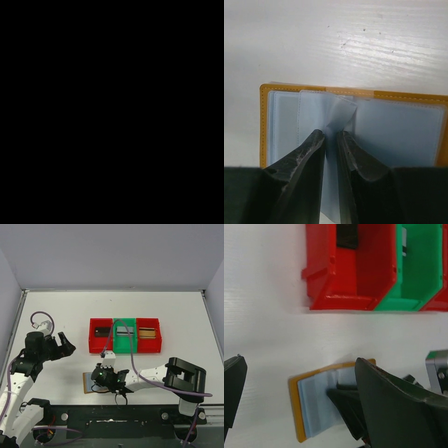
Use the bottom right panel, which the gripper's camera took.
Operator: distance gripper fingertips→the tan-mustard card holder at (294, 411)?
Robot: The tan-mustard card holder at (294, 411) is located 18.6 centimetres from the end effector's fingertips.
